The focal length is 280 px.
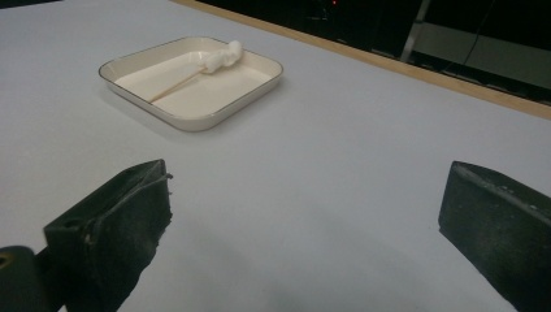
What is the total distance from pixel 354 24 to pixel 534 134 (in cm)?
162.0

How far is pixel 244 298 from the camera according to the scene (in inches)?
5.71

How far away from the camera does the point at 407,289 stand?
15.4cm

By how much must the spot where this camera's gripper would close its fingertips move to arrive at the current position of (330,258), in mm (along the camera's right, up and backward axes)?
(24, -53, -53)

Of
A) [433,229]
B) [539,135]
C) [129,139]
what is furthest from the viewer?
[539,135]

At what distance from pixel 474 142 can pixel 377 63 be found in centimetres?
21.2

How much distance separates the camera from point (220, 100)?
11.09 inches

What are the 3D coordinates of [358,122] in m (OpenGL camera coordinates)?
(0.080, 0.032, -0.273)

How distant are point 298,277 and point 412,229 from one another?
8.5 cm

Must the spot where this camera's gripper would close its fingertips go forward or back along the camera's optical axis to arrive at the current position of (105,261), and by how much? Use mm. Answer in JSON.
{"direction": "back", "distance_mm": 53}

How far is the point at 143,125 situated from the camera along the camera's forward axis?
9.65 inches

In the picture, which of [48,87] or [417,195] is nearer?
[417,195]

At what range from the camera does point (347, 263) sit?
0.163 m

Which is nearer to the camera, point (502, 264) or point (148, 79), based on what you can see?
point (502, 264)

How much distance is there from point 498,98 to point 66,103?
19.57 inches

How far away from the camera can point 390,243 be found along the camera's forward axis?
0.175m

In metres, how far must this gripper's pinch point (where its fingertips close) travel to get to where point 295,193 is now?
0.091

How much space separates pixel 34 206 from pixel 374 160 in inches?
9.54

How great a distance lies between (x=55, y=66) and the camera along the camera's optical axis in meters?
0.313

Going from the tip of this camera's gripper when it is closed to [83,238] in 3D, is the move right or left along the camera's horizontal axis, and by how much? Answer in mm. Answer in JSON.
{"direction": "left", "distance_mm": 46}

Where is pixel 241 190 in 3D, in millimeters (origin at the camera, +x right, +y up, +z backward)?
(-24, -24, -198)

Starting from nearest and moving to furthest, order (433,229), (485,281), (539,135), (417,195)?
(485,281), (433,229), (417,195), (539,135)

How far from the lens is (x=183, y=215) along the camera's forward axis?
180mm

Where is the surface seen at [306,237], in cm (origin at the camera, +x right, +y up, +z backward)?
(1.9, -5.0, -17.4)

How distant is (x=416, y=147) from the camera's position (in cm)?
25.0

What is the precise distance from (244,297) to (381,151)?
16.4cm

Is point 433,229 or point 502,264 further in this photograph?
point 433,229
